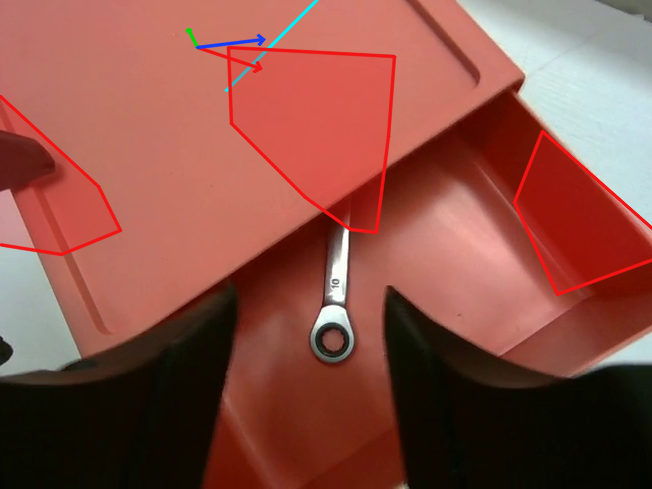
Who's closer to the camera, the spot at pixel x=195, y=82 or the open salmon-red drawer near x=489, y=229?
It looks like the spot at pixel x=195, y=82 is nearer.
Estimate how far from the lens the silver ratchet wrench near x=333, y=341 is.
About 197 mm.
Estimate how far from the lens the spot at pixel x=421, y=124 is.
Somewhere near 137 mm.
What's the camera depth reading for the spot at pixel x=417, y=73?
That's 140 mm.
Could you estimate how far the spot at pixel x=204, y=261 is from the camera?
It's about 145 mm away.
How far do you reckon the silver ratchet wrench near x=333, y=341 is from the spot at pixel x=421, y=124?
~111 mm
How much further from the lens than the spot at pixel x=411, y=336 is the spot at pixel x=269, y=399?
100 mm, approximately.
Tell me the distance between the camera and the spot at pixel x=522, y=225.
It's about 191 mm away.
